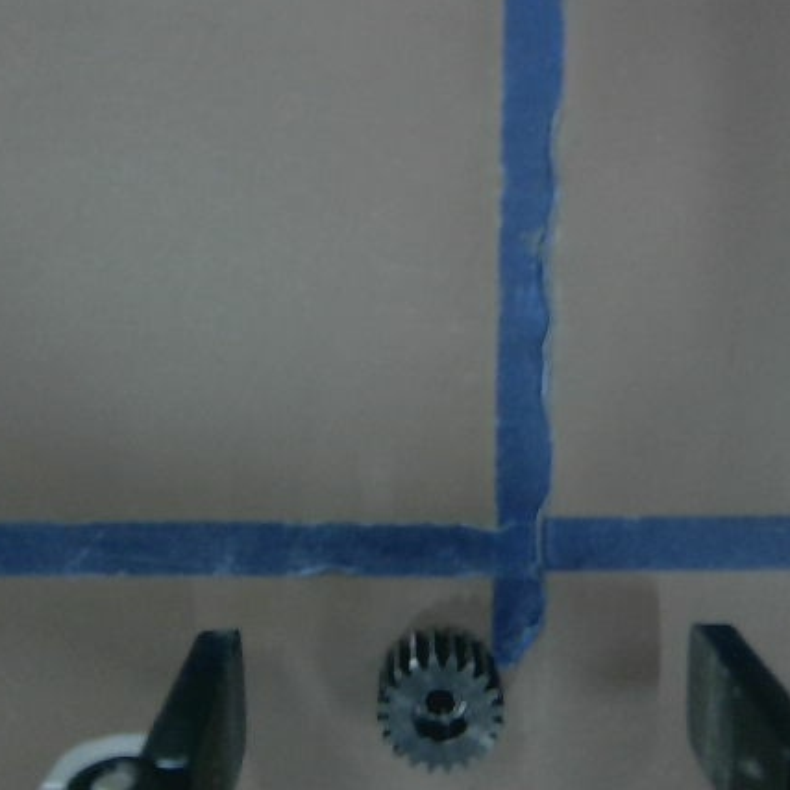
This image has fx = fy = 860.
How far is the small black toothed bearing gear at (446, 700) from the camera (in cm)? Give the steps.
Actual span ≈ 2.2 cm
Endpoints: (378, 700), (502, 700)
Span in pixels = 502 - 378 = 124 px
Distance = focal length · actual span / span in pixels = 860 · 2.2 / 124 = 15.3 cm
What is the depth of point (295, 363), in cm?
14.9
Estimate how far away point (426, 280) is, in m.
0.146
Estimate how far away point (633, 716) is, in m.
0.157
